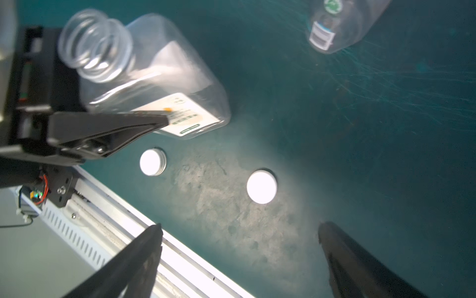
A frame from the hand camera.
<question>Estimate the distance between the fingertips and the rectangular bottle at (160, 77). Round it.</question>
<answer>The gap is 11 cm.</answer>
